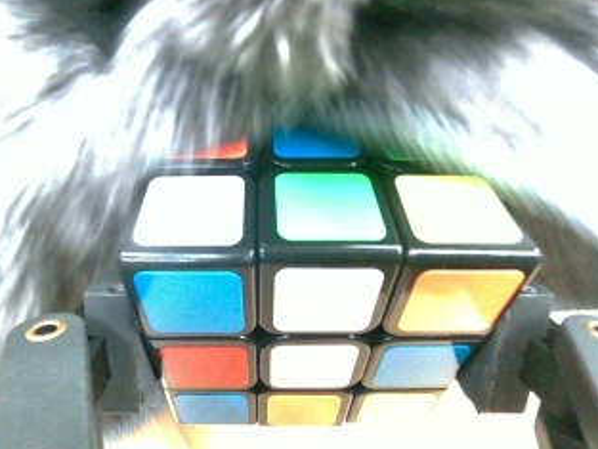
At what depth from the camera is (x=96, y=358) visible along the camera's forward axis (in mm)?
65

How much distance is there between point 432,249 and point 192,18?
0.195ft

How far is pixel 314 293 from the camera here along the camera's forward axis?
67 millimetres

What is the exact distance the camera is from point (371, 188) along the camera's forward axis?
0.07 meters

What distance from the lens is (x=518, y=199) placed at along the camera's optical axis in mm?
79

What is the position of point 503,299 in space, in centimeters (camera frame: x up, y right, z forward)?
(-1.2, 3.3, 7.1)

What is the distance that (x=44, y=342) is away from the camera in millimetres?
59

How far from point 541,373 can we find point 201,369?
2.35 inches

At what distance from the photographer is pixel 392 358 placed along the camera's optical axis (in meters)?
0.08

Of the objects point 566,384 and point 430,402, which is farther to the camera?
point 430,402

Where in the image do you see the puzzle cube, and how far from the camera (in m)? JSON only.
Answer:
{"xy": [325, 272], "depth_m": 0.064}

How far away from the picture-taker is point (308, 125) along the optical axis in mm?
78

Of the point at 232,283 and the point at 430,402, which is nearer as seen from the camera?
the point at 232,283

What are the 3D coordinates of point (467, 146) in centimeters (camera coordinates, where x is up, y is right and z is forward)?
(1.4, 2.9, 7.5)

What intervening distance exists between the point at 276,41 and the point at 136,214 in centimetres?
4.2

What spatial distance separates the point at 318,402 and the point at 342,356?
0.02 m

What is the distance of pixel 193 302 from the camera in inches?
2.59
